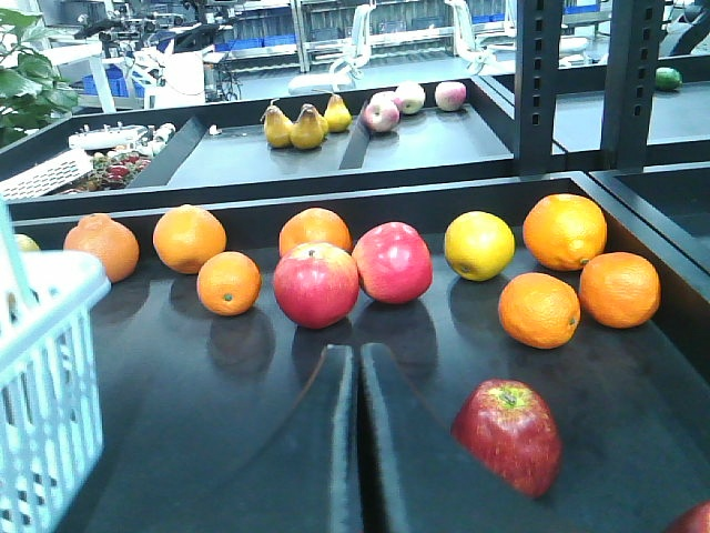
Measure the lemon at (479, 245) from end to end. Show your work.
Physical size ≈ 8.0 cm
Endpoints: (444, 245), (514, 245)
Size in pixels = 514 - 444 = 70 px
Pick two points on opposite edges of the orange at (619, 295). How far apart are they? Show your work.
Physical size ≈ 7.3 cm
Endpoints: (619, 252), (619, 327)
Size in pixels = 327 - 252 = 75 px
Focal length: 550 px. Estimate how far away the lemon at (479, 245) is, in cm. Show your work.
Distance = focal length * physical size / size in pixels = 550 * 8.0 / 70 = 62.9 cm
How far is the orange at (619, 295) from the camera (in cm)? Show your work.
Distance = focal length * physical size / size in pixels = 550 * 7.3 / 75 = 53.5 cm
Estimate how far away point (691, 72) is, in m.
1.490
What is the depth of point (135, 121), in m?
1.517
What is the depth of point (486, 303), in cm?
62.4
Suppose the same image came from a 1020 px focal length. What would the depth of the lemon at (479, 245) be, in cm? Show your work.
Distance = focal length * physical size / size in pixels = 1020 * 8.0 / 70 = 116.6 cm
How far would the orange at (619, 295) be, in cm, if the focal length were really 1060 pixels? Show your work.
Distance = focal length * physical size / size in pixels = 1060 * 7.3 / 75 = 103.2 cm
